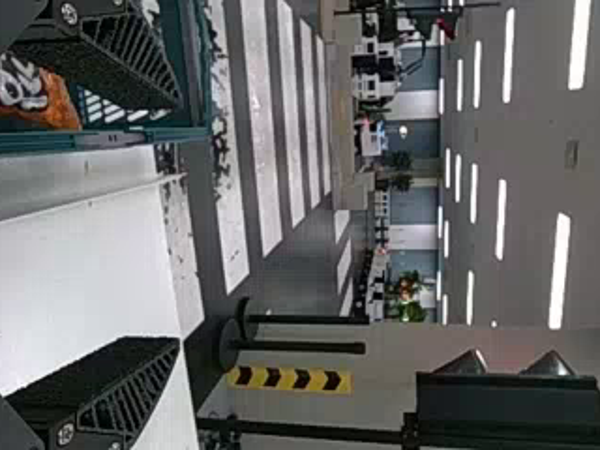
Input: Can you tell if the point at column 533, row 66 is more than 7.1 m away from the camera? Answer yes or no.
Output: no
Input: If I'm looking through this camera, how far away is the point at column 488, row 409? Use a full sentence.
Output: Relative to the camera, the point at column 488, row 409 sits at a depth of 1.57 m.
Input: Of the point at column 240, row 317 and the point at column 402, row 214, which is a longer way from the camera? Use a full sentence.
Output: From the camera's viewpoint, the farther of the point at column 240, row 317 and the point at column 402, row 214 is the point at column 402, row 214.
